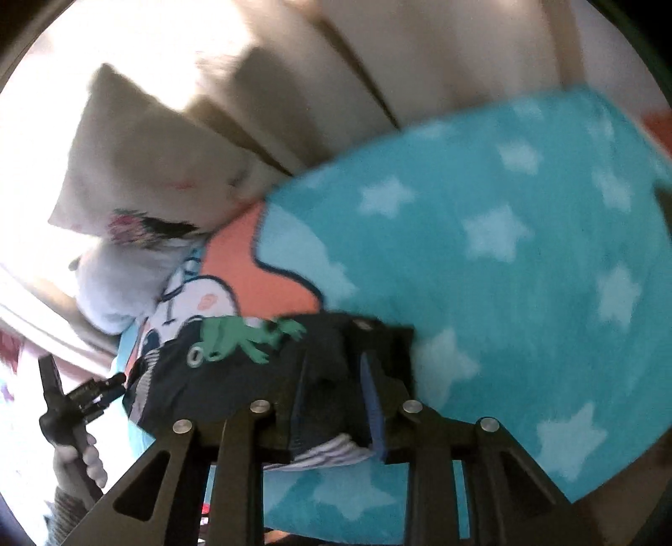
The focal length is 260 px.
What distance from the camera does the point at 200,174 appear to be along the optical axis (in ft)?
0.860

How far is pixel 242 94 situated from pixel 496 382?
366 mm

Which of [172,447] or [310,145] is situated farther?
[310,145]

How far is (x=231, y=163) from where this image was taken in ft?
0.924

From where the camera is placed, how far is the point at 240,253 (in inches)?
12.53

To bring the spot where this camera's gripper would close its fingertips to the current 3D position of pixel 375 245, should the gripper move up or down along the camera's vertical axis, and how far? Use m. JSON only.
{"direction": "up", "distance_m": 0.072}

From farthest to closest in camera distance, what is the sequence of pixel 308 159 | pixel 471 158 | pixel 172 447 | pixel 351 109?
pixel 308 159, pixel 351 109, pixel 471 158, pixel 172 447

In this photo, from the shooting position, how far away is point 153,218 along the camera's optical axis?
27.5cm

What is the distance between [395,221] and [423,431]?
0.186m

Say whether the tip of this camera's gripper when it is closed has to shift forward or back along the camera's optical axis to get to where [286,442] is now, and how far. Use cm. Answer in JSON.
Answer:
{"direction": "back", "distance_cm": 6.3}

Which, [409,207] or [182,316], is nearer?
[409,207]

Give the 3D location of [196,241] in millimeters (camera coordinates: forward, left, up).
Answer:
(386, 230, 76)

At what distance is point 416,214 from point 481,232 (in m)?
0.061

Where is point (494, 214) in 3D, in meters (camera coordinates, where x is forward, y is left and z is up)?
(0.173, -0.129, 0.058)

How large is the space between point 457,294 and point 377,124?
24.4 centimetres

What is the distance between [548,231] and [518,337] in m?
0.089

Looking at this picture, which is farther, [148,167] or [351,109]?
[351,109]

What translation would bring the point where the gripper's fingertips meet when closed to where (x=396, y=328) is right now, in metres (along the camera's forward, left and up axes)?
(0.039, -0.040, 0.009)

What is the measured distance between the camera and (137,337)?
1.404ft

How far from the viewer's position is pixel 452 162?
0.216 metres

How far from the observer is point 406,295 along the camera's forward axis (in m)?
0.186

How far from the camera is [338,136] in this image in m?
0.302

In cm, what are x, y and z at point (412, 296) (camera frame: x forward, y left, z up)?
(18.3, -5.7, -0.7)

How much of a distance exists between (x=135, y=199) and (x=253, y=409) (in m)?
0.304

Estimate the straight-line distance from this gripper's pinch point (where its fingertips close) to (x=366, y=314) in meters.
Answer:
0.072

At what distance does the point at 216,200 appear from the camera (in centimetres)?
30.9

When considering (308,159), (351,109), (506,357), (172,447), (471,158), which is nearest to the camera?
(172,447)
